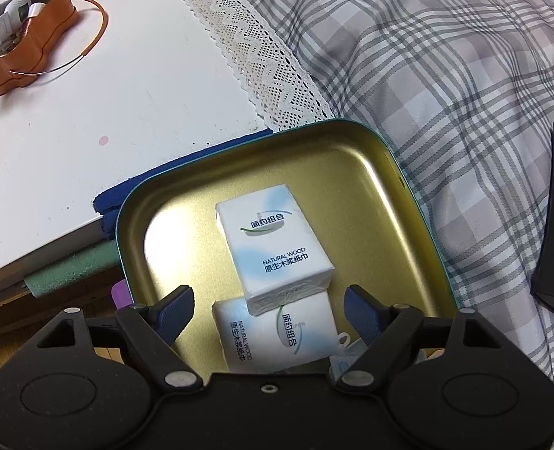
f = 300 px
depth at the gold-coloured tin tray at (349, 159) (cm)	23.0
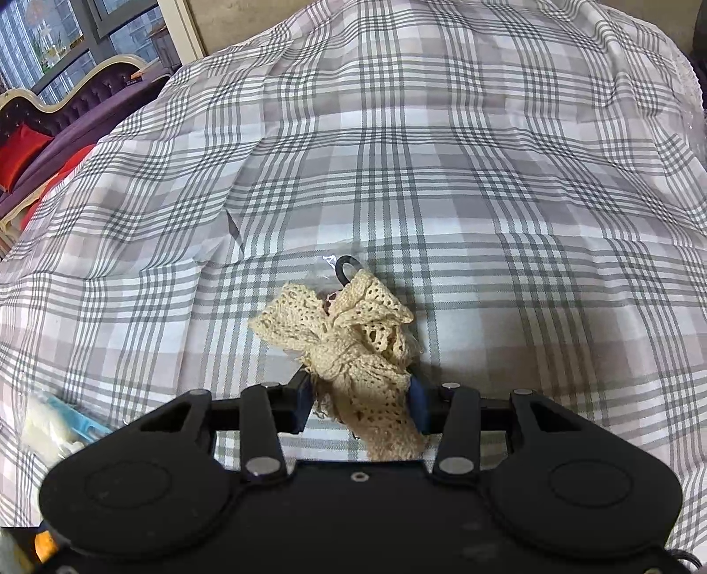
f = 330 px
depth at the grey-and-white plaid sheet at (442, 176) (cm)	24.4
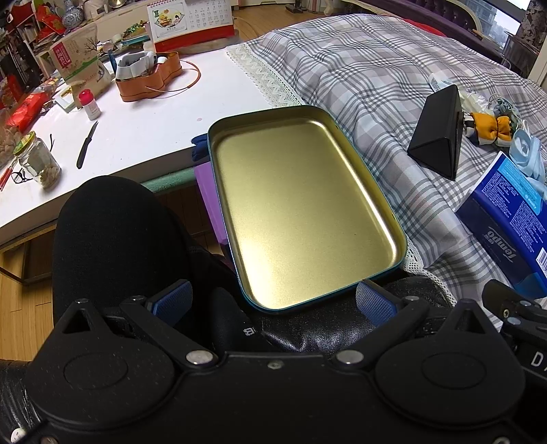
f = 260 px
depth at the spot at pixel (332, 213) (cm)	32.4
